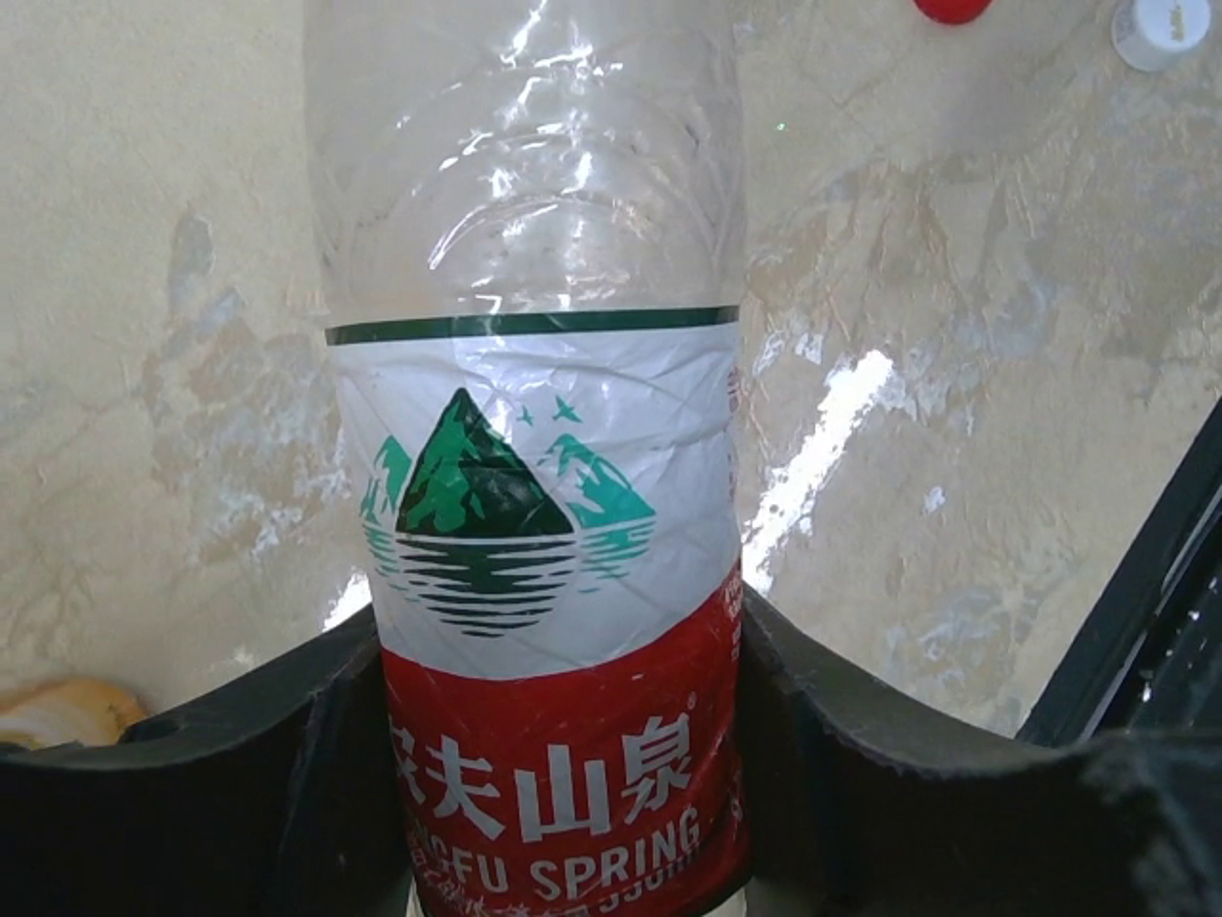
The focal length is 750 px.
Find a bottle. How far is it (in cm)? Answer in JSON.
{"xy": [527, 161], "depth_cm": 8.0}
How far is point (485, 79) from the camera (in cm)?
8.0
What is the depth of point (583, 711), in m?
0.09
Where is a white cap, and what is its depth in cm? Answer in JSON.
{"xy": [1156, 33], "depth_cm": 26.6}
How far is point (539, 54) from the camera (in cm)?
8.0
